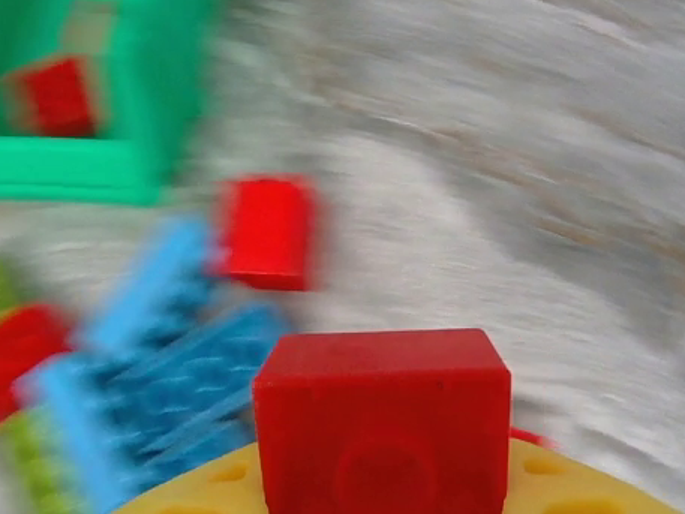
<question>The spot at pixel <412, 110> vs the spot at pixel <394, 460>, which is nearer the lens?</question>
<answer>spot at pixel <394, 460></answer>
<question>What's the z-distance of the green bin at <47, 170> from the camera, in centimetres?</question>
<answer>24.9</answer>
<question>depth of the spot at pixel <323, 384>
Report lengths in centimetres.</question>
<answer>6.7</answer>
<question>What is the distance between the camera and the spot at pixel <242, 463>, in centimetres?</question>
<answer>8.4</answer>
